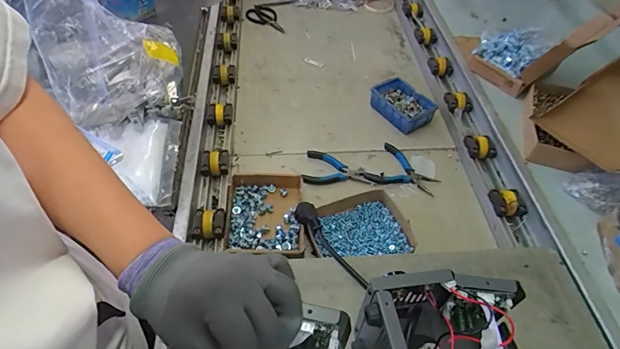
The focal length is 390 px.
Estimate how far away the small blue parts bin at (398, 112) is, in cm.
92.9
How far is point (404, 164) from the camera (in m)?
0.814
